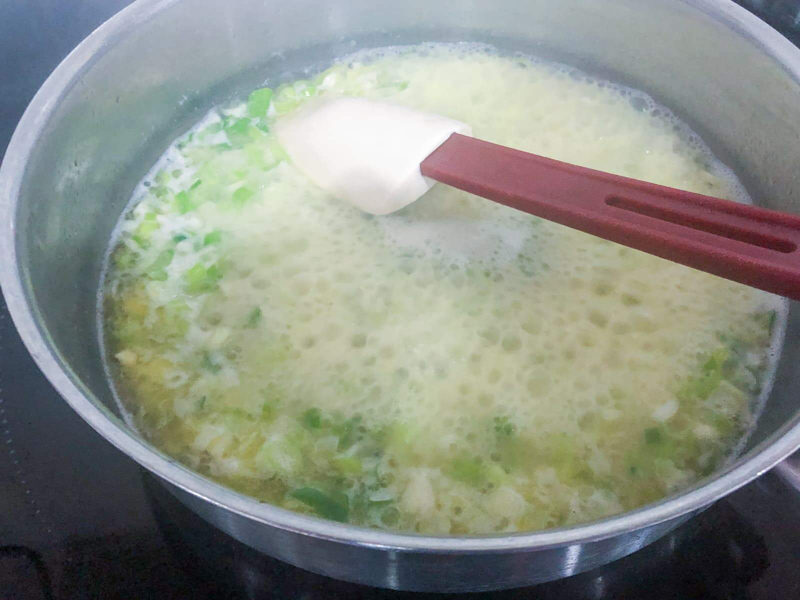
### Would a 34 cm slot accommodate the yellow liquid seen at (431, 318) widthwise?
Yes

